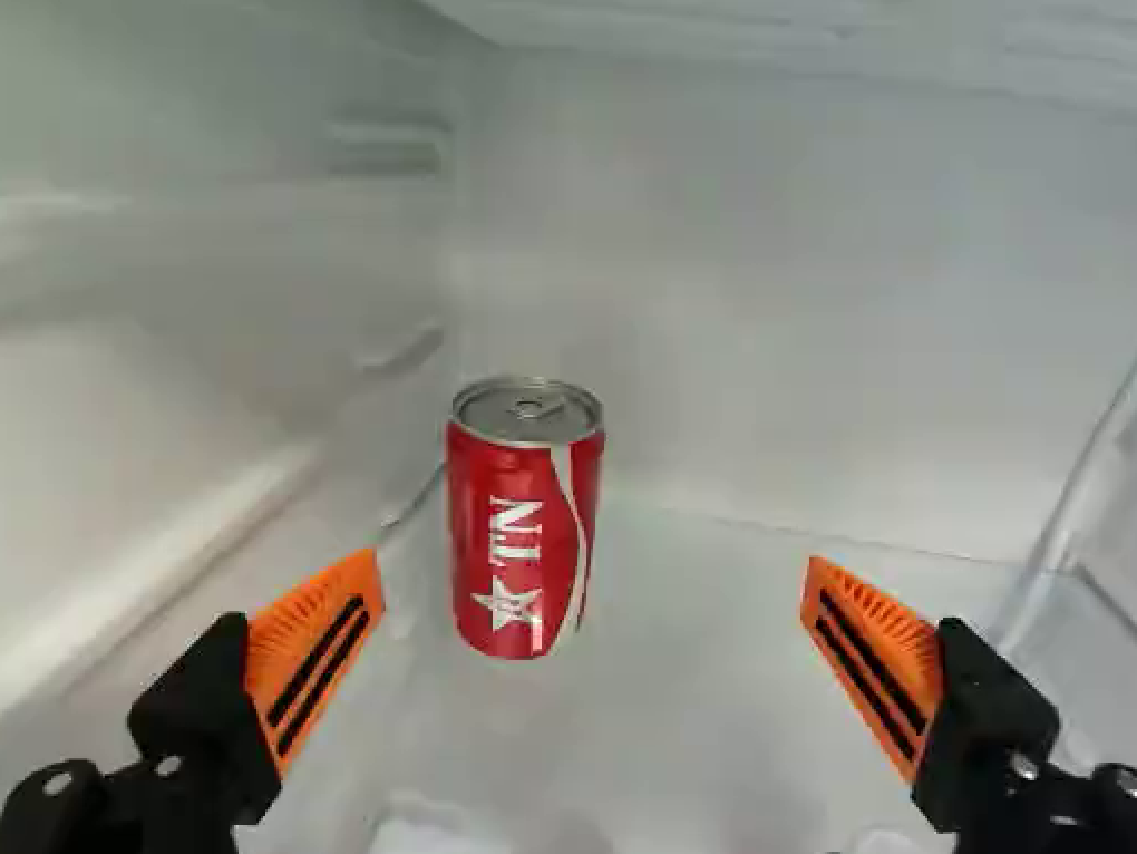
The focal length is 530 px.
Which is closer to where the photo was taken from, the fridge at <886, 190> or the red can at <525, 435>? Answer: The red can
